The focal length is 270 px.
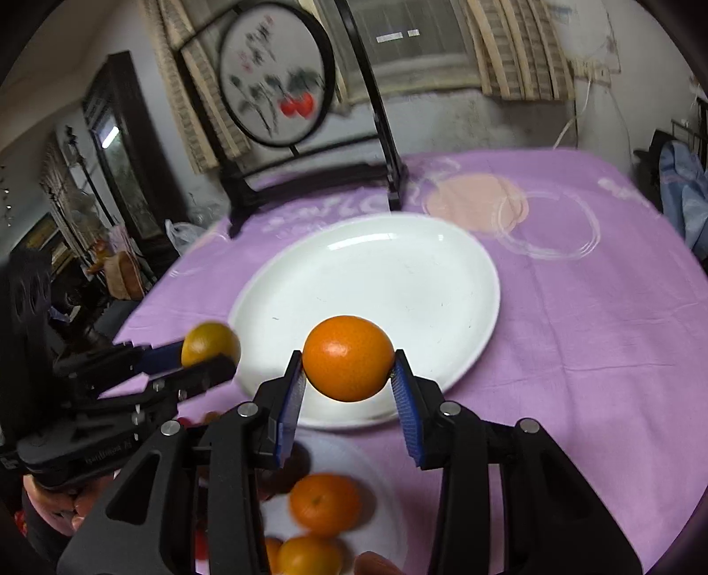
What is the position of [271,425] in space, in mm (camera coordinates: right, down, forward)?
(-24, 41, 72)

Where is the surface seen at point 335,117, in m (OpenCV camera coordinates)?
(-0.062, -0.683, 0.930)

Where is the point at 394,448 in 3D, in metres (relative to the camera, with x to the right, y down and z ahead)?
(0.030, 0.108, 0.159)

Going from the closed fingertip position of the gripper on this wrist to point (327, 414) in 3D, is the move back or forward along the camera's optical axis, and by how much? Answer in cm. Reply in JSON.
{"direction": "forward", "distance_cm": 4.8}

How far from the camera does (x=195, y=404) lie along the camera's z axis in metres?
0.23

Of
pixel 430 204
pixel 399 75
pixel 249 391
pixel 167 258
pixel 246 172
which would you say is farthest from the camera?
pixel 167 258

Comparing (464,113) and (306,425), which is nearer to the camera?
(306,425)

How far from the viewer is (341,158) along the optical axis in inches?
38.53

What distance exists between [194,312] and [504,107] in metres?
1.10

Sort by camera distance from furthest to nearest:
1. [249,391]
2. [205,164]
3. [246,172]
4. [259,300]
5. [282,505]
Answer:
[205,164]
[246,172]
[259,300]
[249,391]
[282,505]

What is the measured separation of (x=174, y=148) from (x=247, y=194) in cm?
115.2

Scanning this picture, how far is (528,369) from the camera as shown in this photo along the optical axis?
0.539 feet

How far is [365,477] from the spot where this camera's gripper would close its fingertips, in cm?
9.1

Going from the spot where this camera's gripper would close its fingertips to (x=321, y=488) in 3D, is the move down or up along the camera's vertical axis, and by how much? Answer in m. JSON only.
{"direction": "down", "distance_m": 0.079}

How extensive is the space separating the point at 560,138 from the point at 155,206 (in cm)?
191.5

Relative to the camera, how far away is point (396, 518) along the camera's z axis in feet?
0.40

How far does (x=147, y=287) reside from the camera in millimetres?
1571

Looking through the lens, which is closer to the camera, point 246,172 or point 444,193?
point 444,193

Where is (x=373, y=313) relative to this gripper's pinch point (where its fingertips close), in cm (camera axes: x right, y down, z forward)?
(2.0, -1.4, 12.2)

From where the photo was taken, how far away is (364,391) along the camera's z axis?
0.335ft

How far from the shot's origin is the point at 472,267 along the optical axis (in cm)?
23.2

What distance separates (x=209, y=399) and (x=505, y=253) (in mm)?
344

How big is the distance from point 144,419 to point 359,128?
111.3cm

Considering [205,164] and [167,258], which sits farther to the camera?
[167,258]

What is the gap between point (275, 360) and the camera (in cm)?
23.9

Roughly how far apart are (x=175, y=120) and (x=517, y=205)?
4.420 ft

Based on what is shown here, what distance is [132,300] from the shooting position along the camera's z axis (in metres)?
1.41
